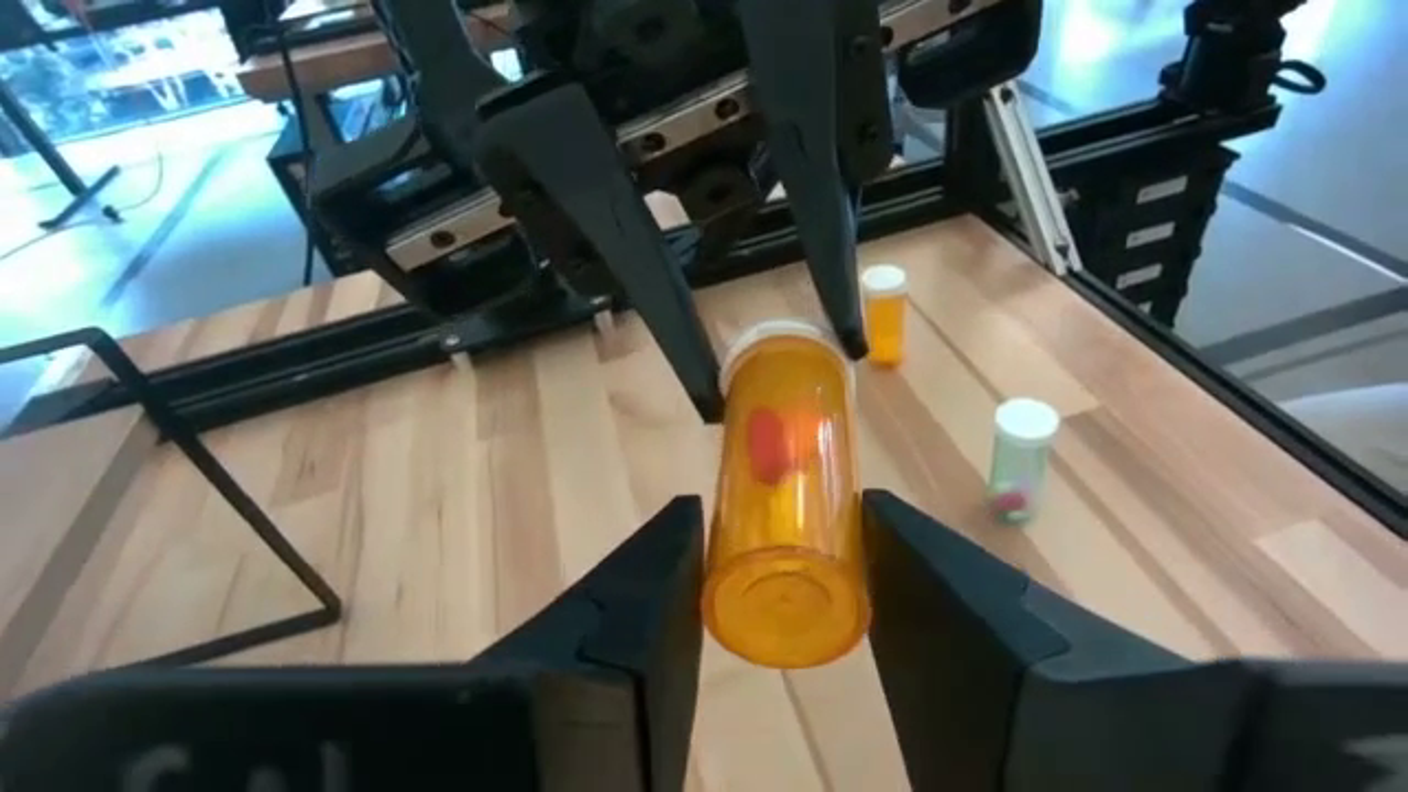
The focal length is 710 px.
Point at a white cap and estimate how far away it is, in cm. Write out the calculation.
Pixel: (1028, 419)
Opposite edges: (997, 422), (1059, 422)
Size in pixels = 1059 − 997 = 62 px
True size ≈ 2.6 cm
Depth = focal length × true size / size in pixels = 710 × 2.6 / 62 = 29.8 cm
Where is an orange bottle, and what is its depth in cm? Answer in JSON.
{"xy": [784, 579], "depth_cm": 8.9}
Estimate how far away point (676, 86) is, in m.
0.173
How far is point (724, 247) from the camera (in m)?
0.548
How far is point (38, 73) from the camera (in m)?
3.372
